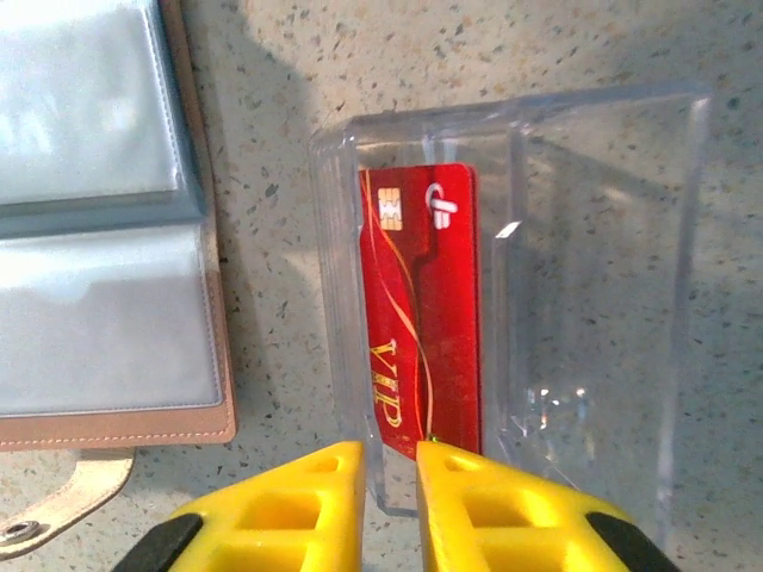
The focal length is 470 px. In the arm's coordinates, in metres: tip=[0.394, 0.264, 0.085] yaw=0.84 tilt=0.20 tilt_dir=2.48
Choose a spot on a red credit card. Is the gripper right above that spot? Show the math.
Red credit card: at (423, 346)
Where the gripper would land: (391, 388)
Error right in the image ~ 0.008 m
Error up in the image ~ 0.014 m
Image right, in the arm's axes = (cos(yaw), sin(yaw)) = (cos(0.84), sin(0.84)) = (0.667, 0.745)
Image up, in the arm's axes = (-sin(yaw), cos(yaw)) = (-0.745, 0.667)
Move = error right * image right + error up * image up = 0.008 * (0.667, 0.745) + 0.014 * (-0.745, 0.667) = (-0.005, 0.015) m
New position = tip + move = (0.394, 0.264) + (-0.005, 0.015) = (0.389, 0.279) m
Length of the move = sqrt((-0.005)**2 + 0.015**2) = 0.016 m
Lined up (within 0.02 m)? 0.016 < 0.02, so yes
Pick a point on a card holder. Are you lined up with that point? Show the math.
Card holder: at (107, 238)
Where the gripper would land: (391, 388)
Error right in the image ~ -0.090 m
Error up in the image ~ 0.037 m
Image right, in the arm's axes = (cos(yaw), sin(yaw)) = (cos(0.84), sin(0.84)) = (0.667, 0.745)
Image up, in the arm's axes = (-sin(yaw), cos(yaw)) = (-0.745, 0.667)
Move = error right * image right + error up * image up = -0.090 * (0.667, 0.745) + 0.037 * (-0.745, 0.667) = (-0.088, -0.042) m
New position = tip + move = (0.394, 0.264) + (-0.088, -0.042) = (0.306, 0.222) m
Length of the move = sqrt((-0.088)**2 + (-0.042)**2) = 0.098 m
Lined up (within 0.02 m)? 0.098 >= 0.02, so no
